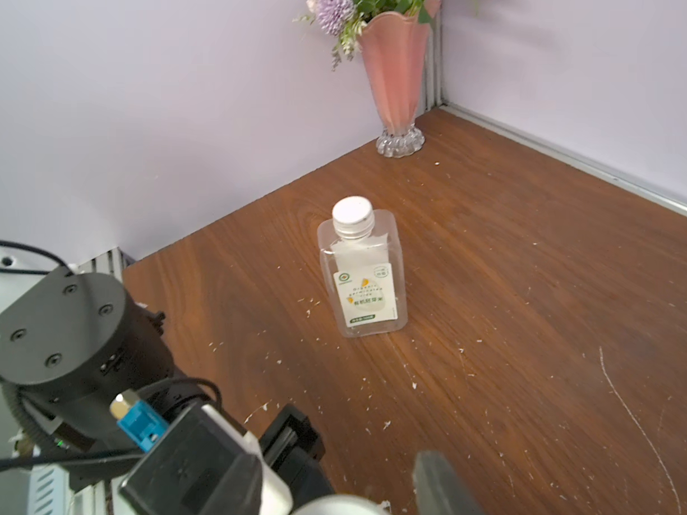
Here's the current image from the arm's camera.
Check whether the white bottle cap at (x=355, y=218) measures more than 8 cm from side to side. no
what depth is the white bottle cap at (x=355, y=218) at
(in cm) 35.7
